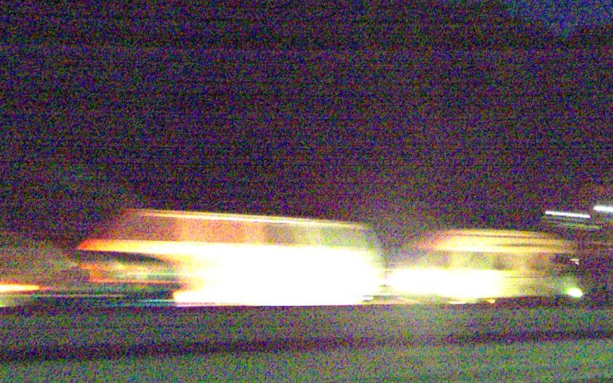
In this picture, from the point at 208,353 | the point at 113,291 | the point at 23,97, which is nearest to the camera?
the point at 208,353

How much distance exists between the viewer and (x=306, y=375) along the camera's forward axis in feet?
7.97

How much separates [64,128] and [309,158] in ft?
70.6

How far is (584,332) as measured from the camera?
3.21 metres

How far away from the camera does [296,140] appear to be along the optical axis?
2914 inches

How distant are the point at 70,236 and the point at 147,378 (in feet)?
51.9

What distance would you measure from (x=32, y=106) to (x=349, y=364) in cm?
7036

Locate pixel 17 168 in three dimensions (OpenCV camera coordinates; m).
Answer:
(-19.54, -1.32, 54.77)

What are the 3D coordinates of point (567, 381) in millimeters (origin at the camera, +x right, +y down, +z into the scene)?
(1091, 759, 2956)

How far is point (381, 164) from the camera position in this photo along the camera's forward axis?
78.5 metres

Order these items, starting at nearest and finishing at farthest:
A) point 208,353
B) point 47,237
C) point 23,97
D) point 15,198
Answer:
1. point 208,353
2. point 47,237
3. point 15,198
4. point 23,97

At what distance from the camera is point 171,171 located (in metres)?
72.9

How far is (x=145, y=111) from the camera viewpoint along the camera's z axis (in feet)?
225

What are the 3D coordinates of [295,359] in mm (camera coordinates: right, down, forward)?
(-35, 527, 2413)

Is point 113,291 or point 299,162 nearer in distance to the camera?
point 113,291

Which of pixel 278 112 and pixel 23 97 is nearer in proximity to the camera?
pixel 23 97

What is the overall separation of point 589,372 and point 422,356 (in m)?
0.91

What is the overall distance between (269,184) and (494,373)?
221ft

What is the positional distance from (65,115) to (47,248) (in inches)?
2124

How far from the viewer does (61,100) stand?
2851 inches

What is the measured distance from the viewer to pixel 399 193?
79.1 meters

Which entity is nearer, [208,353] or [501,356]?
[208,353]

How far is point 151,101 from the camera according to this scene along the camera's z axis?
69909 mm
